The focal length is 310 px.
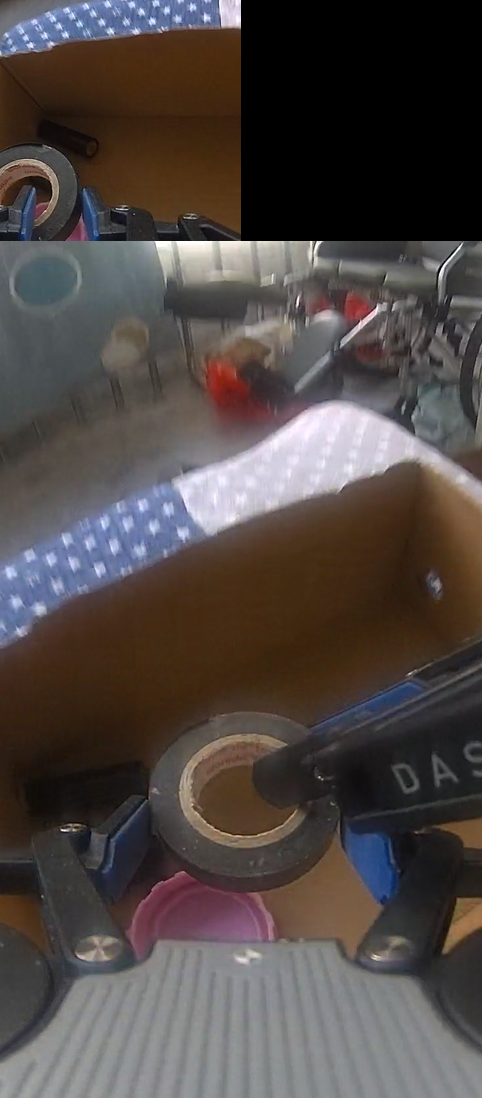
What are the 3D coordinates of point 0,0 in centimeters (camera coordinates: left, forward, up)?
(72.0, 174.8, 76.2)

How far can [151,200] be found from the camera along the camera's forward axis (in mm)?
303

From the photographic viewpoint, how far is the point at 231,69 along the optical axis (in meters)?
0.253

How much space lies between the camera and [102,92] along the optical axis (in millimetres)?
322

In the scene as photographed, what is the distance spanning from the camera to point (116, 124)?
1.175 feet

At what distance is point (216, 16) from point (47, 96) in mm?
254

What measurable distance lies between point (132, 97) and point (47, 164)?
18.4cm

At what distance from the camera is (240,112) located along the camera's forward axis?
300mm

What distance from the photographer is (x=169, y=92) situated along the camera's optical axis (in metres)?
0.298

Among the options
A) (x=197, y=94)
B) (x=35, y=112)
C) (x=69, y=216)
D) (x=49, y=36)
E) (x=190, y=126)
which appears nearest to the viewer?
(x=69, y=216)

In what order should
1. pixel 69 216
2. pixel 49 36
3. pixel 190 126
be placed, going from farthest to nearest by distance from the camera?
pixel 49 36 → pixel 190 126 → pixel 69 216

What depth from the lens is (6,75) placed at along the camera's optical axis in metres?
0.331

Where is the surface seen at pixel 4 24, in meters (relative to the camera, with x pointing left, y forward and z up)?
(0.625, 1.576, 0.538)

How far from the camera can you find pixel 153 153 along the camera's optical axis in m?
0.327

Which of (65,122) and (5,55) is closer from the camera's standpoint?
(5,55)

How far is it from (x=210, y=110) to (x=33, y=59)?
187 mm

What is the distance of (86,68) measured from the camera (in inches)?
11.68

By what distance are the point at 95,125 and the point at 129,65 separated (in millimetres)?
109

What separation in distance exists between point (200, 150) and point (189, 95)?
0.192ft

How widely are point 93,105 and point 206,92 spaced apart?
127 mm

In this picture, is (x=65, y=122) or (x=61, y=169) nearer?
(x=61, y=169)

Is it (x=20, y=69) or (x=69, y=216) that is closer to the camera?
(x=69, y=216)

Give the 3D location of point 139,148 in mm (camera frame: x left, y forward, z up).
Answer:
(-20, 335, -30)
